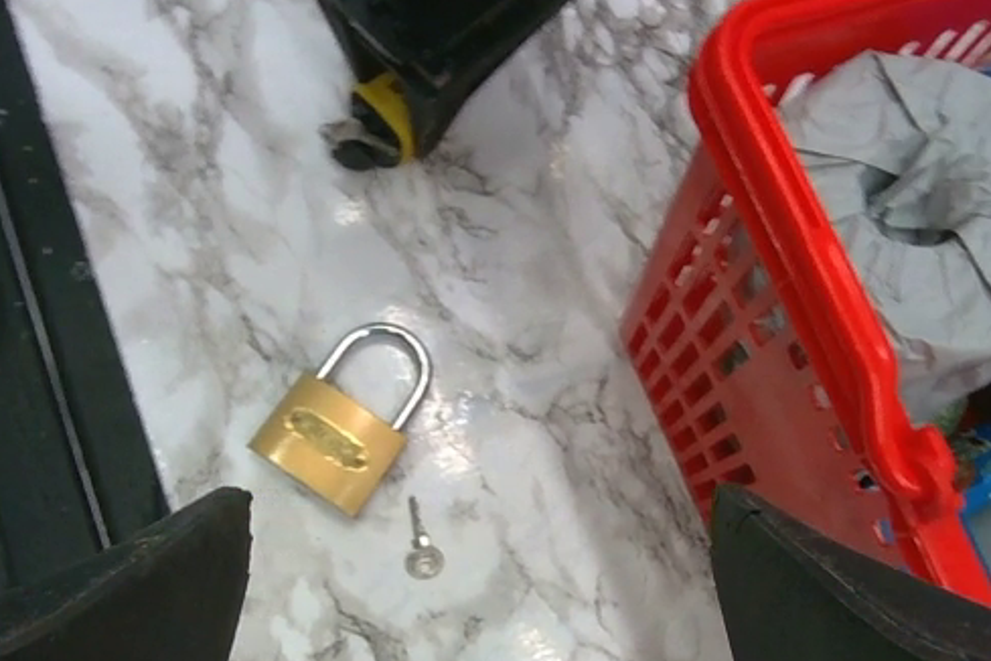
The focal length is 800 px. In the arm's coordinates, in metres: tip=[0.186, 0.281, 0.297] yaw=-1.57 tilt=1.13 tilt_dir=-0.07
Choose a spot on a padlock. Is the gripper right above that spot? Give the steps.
Padlock: at (323, 436)
Where the gripper would land: (417, 568)
Offset right in the picture ≈ -0.051 m
Offset up in the picture ≈ 0.066 m
Picture right, in the arm's axes = (cos(yaw), sin(yaw)) = (cos(-1.57), sin(-1.57)) = (0.001, -1.000)
Picture up, in the arm's axes = (-sin(yaw), cos(yaw)) = (1.000, 0.001)
Move = offset right × picture right + offset up × picture up = -0.051 × (0.001, -1.000) + 0.066 × (1.000, 0.001) = (0.066, 0.051) m
Target = tip + move = (0.186, 0.281) + (0.066, 0.051) = (0.252, 0.332) m
Distance to move = √(0.066² + 0.051²) = 0.083 m
Lined up (within 0.02 m)? 0.083 ≥ 0.02, so no
